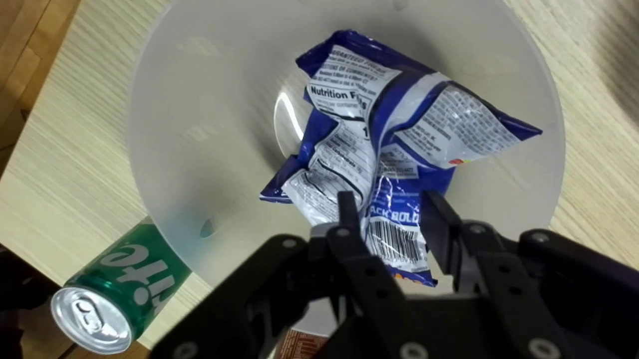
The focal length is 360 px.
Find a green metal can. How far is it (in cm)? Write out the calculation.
Pixel: (120, 294)
Edges: (93, 259), (147, 326)
Size in pixels = √((147 − 93)² + (326 − 259)²) = 86 px
Actual size ≈ 5.5 cm
Depth = focal length × actual size ÷ size in pixels = 360 × 5.5 ÷ 86 = 23.0 cm
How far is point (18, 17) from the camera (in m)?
1.057
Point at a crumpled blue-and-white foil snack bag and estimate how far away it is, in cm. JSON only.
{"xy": [394, 162], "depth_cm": 19.4}
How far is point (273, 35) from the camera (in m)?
0.229
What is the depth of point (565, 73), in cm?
20.9
